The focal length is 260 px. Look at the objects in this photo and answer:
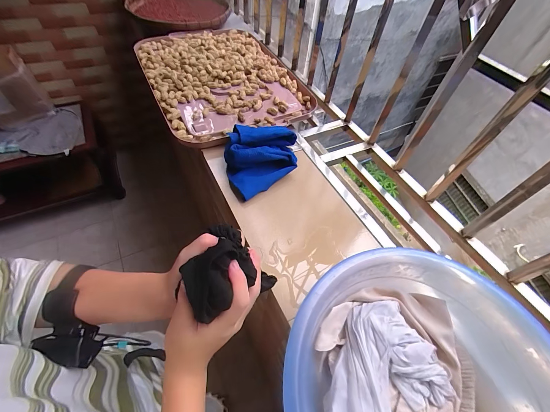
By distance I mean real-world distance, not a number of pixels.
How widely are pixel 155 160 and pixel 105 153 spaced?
31.2 cm

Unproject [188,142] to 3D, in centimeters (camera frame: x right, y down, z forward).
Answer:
(-21.3, -15.8, 63.8)

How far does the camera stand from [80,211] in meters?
1.66

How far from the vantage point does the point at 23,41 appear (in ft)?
4.61

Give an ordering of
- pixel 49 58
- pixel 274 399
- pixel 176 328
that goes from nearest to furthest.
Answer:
pixel 176 328, pixel 274 399, pixel 49 58

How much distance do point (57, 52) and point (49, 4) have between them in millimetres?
229

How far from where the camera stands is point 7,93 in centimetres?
133.0

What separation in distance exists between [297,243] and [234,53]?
789 millimetres

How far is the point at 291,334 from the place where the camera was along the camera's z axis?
0.31 m

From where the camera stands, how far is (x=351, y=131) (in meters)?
0.78

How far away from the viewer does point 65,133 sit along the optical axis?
1.41 meters

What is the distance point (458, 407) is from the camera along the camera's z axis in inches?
13.62

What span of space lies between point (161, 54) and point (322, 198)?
771 mm

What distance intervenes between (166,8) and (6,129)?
1092 mm

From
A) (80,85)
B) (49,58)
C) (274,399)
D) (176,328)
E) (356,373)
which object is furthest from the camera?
(80,85)

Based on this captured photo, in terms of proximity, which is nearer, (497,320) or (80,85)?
(497,320)

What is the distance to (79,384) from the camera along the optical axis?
0.31 meters

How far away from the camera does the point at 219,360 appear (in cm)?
118.9

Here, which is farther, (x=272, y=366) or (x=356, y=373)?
(x=272, y=366)

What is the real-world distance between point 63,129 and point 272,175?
146.8 centimetres

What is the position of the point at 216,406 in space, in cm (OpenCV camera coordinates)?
(-14.8, 50.4, 65.1)

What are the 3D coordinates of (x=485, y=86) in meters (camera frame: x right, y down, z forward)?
(0.632, -0.359, 0.777)

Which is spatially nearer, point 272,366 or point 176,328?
point 176,328
